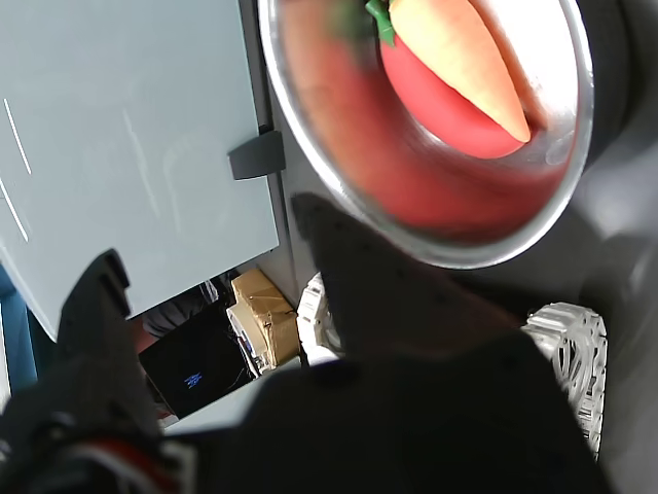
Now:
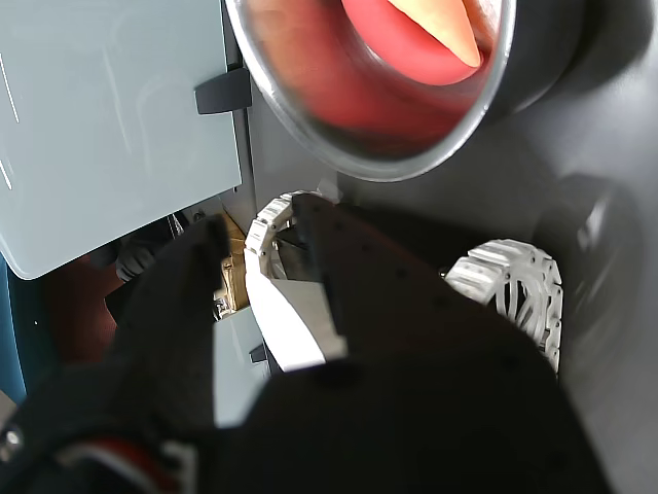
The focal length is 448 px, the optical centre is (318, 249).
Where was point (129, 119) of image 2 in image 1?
[163, 188]
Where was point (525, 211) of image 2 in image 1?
[572, 271]
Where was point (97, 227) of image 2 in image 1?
[136, 297]
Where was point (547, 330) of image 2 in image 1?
[593, 378]
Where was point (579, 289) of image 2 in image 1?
[621, 338]
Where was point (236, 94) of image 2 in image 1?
[270, 157]
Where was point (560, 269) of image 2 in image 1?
[605, 323]
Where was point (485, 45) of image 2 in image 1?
[532, 117]
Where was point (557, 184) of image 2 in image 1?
[602, 246]
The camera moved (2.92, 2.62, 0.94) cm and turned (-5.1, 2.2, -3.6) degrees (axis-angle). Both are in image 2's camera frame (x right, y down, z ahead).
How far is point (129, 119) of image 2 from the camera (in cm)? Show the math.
Same point in image 1: (163, 188)
Lens distortion: too large to triangulate
Depth by eye ≈ 45.8 cm
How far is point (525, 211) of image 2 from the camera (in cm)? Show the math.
Same point in image 1: (572, 271)
Lens distortion: too large to triangulate
Depth by eye ≈ 25.7 cm
